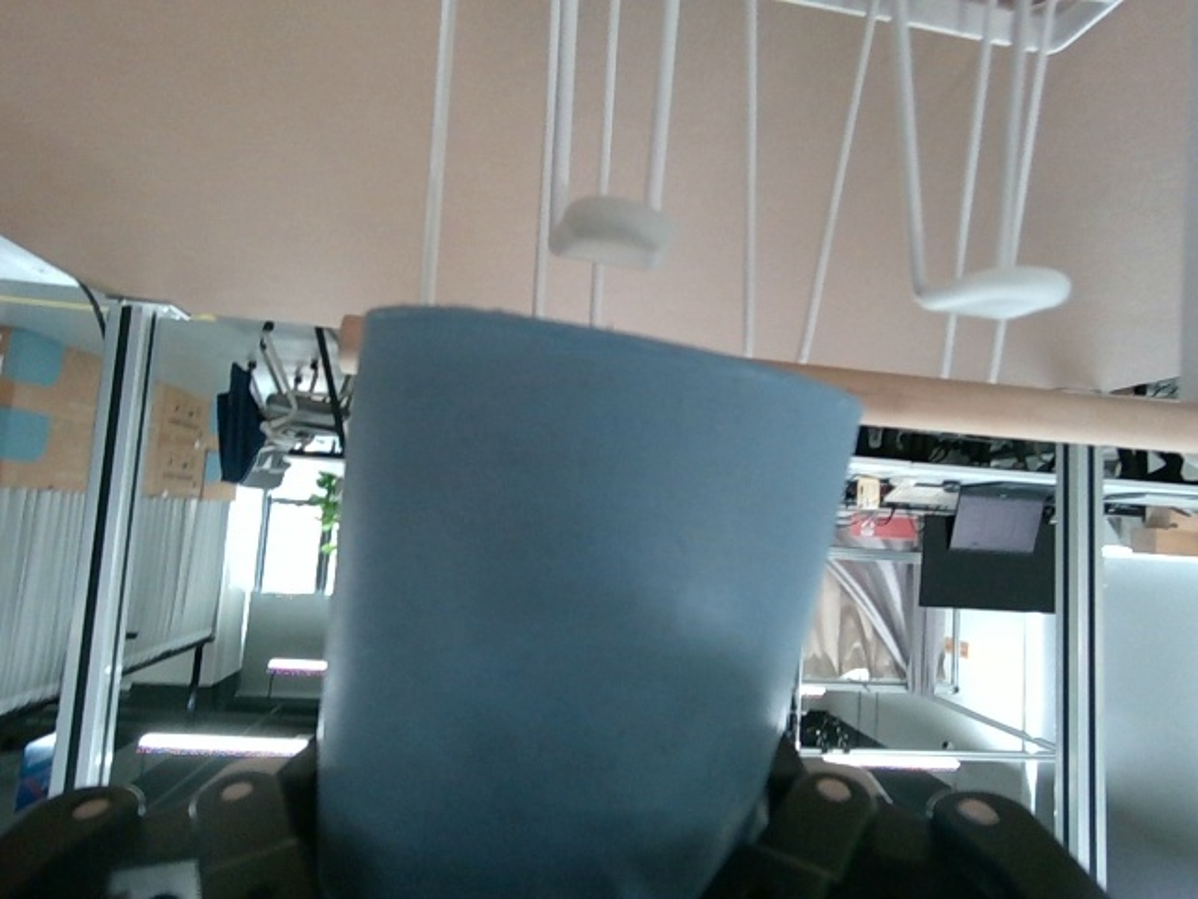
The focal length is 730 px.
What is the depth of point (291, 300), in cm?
73.7
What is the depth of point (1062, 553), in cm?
100.5
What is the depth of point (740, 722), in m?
0.109
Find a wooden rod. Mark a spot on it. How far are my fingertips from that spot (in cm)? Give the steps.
Where the fingertips would meet: at (559, 732), depth ≈ 16.4 cm
Wooden rod: at (993, 399), depth ≈ 18.2 cm
Forward = object depth − fingertip depth = 18.2 − 16.4 = 1.8 cm
Right of the fingertips ≈ 10.8 cm
Down from the fingertips ≈ -7.7 cm
Distance = √(forward² + right² + down²) = √(1.8² + 10.8² + (-7.7)²) = 13.4 cm
